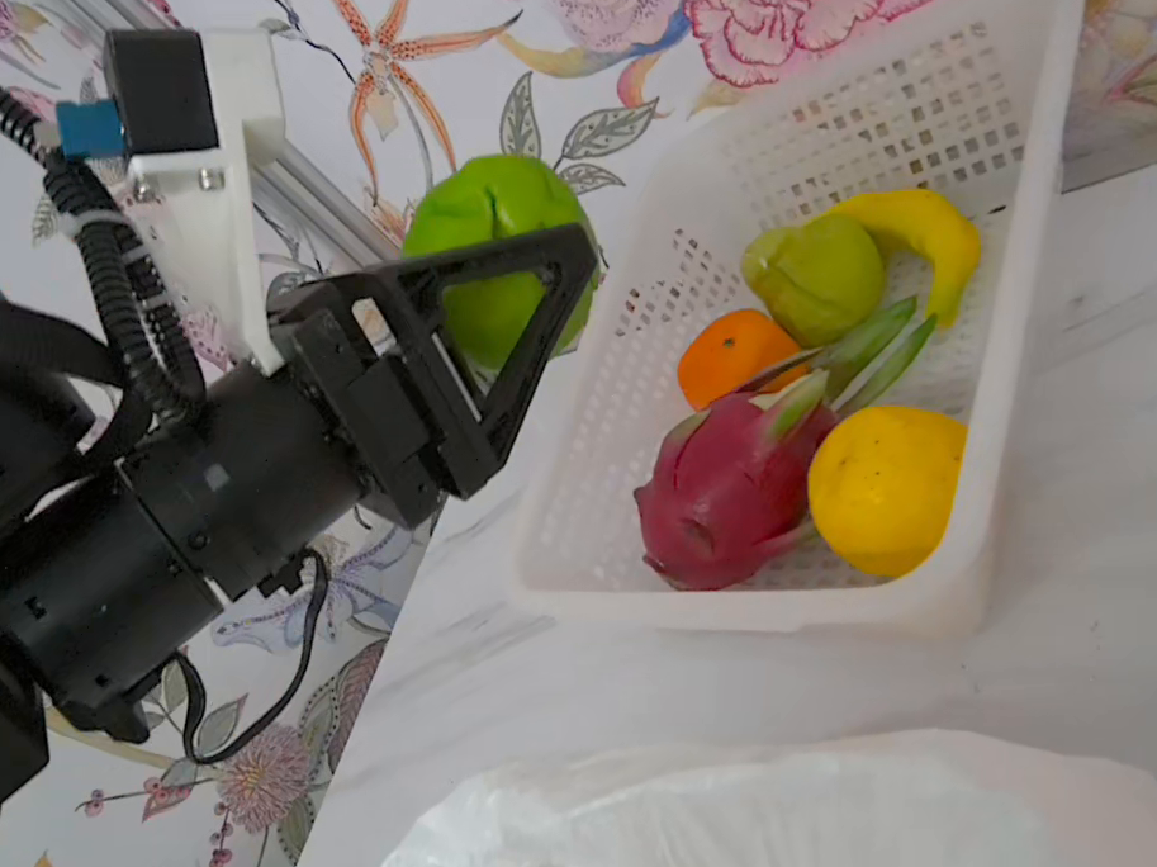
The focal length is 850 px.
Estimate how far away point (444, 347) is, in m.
0.244
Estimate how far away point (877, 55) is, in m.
0.488
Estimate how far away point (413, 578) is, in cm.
86.6
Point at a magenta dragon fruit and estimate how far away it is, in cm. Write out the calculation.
Pixel: (724, 491)
Endpoints: (646, 562), (824, 406)
Size in pixels = sqrt((824 - 646)^2 + (562 - 406)^2) = 237 px
Real size: about 12.0 cm
Depth = focal length * real size / size in pixels = 850 * 12.0 / 237 = 43.0 cm
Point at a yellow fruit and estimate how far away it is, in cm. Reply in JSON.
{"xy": [885, 487], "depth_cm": 37.5}
